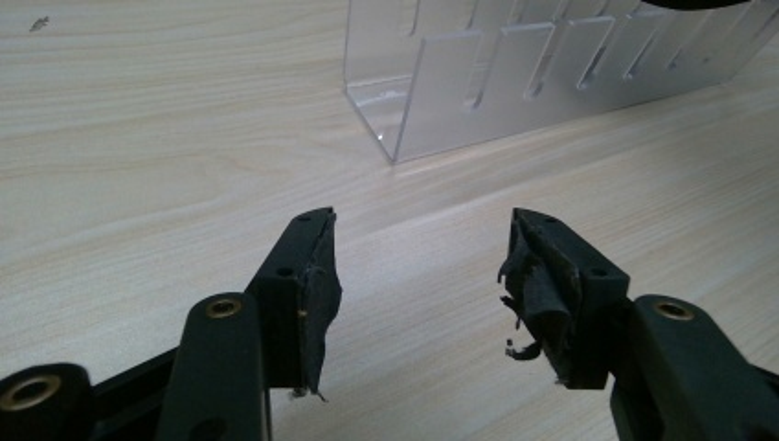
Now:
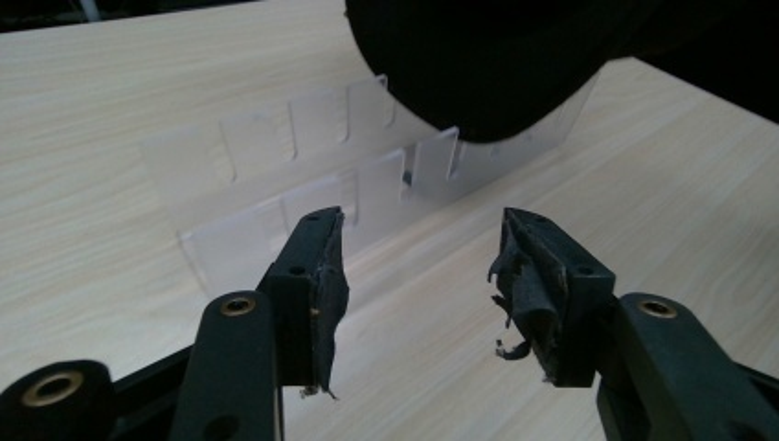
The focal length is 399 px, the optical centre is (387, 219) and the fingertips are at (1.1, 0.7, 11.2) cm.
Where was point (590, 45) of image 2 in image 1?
out of view
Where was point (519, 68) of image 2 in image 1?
out of view
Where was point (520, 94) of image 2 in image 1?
out of view
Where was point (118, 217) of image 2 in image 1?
[285, 60]
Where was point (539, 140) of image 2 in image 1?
[713, 65]
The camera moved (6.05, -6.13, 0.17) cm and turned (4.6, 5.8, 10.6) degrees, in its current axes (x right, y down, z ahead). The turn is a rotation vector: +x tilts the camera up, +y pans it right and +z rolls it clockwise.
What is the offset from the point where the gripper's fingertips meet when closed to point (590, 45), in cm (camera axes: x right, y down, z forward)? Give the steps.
In image 1: out of view, so can't triangulate
Depth by eye ≈ 16.1 cm
Right of the camera = (x − centre x) × depth / focal length = (590 − 387) × 16.1 / 399 = 8.2 cm
Down from the camera = (y − centre y) × depth / focal length = (45 − 219) × 16.1 / 399 = -7.0 cm
Offset = (right, down, depth) − fingertips = (8.2, -7.0, 16.1) − (1.1, 0.7, 11.2) = (7.1, -7.7, 4.9) cm
Between the fingers? no
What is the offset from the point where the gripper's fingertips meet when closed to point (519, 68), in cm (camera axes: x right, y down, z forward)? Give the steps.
In image 1: out of view, so can't triangulate
Depth by eye ≈ 18.6 cm
Right of the camera = (x − centre x) × depth / focal length = (519 − 387) × 18.6 / 399 = 6.2 cm
Down from the camera = (y − centre y) × depth / focal length = (68 − 219) × 18.6 / 399 = -7.0 cm
Offset = (right, down, depth) − fingertips = (6.2, -7.0, 18.6) − (1.1, 0.7, 11.2) = (5.1, -7.7, 7.4) cm
Between the fingers? no
